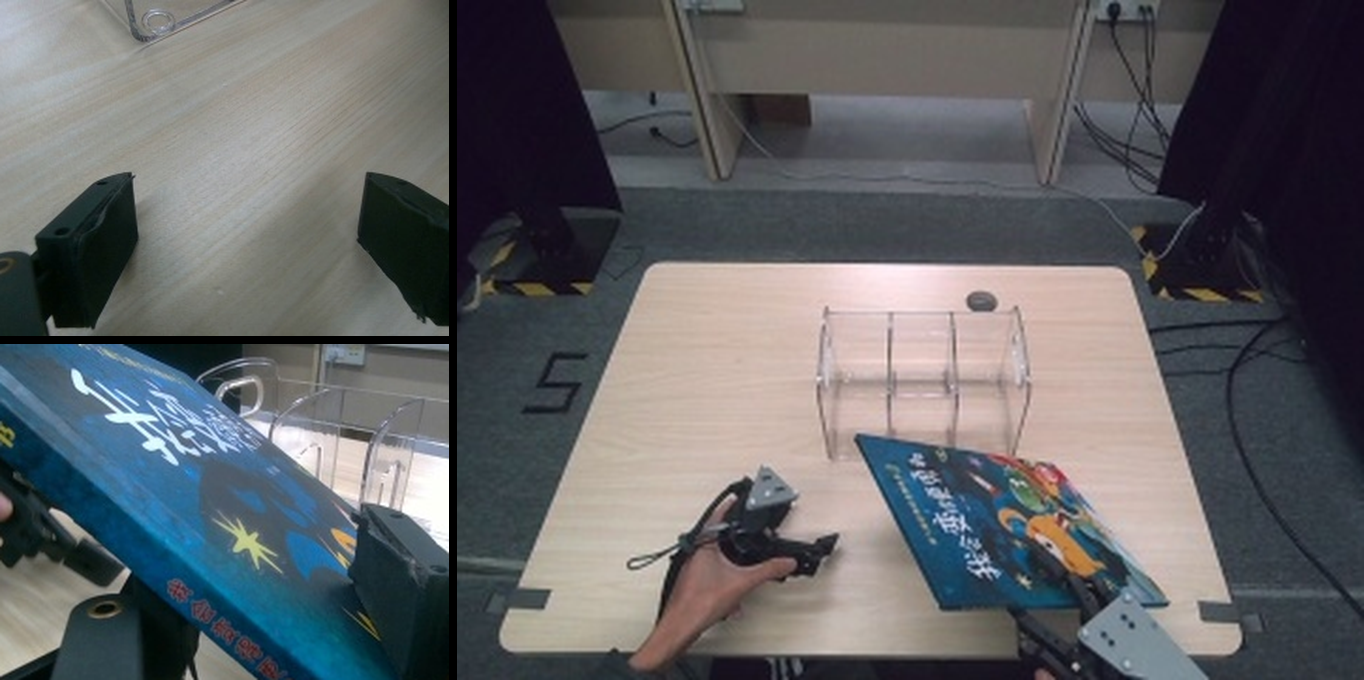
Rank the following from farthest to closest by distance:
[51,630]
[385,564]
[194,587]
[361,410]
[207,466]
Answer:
[361,410]
[51,630]
[207,466]
[385,564]
[194,587]

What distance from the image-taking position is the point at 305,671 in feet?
0.213

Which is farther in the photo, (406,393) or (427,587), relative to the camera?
(406,393)

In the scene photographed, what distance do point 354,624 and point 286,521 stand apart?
0.181 feet

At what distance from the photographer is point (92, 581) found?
0.973 feet

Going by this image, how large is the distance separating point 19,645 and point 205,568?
0.260m

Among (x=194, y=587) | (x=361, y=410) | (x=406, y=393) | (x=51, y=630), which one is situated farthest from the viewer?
(x=406, y=393)

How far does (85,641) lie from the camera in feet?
0.207

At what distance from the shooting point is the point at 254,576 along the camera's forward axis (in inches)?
3.09

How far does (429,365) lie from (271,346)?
2.162 ft

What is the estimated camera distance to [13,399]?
0.071m

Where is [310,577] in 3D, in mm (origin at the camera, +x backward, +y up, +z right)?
(-96, -16, 21)

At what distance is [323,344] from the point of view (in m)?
1.637

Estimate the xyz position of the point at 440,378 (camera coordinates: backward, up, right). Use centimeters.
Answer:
(-145.3, 49.0, 79.4)

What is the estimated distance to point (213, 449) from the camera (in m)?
0.162

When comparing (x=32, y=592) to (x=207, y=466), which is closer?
(x=207, y=466)

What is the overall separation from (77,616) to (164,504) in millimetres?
25

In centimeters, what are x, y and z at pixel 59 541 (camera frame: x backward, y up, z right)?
(-27.4, -2.0, -10.9)

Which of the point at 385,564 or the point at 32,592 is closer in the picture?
the point at 385,564

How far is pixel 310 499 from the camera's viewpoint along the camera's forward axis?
207mm

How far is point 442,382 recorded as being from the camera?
1.452 meters

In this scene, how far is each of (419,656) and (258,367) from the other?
1.223ft

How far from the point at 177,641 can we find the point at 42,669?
2.2 centimetres
